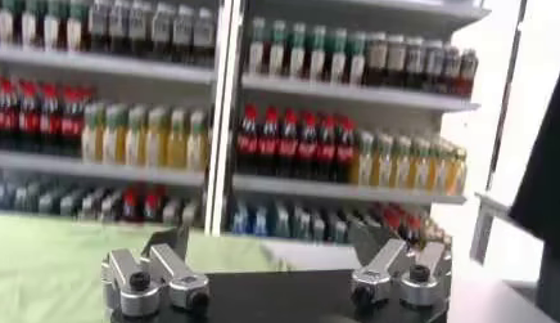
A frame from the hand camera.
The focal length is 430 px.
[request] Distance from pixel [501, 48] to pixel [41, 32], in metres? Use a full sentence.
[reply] Pixel [501, 48] lies at a distance from pixel [41, 32] of about 1.816 m.
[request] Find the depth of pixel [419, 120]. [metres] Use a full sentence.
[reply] Pixel [419, 120] appears at a camera distance of 1.402 m.
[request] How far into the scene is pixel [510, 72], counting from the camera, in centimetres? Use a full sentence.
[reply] Along the camera's viewing axis, pixel [510, 72] is 143.5 cm out.
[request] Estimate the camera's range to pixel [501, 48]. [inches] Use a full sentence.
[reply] The range from the camera to pixel [501, 48] is 75.4 in.
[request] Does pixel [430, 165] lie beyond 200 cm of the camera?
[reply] nope
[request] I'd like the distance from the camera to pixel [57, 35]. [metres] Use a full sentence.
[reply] The camera is separated from pixel [57, 35] by 1.140 m.
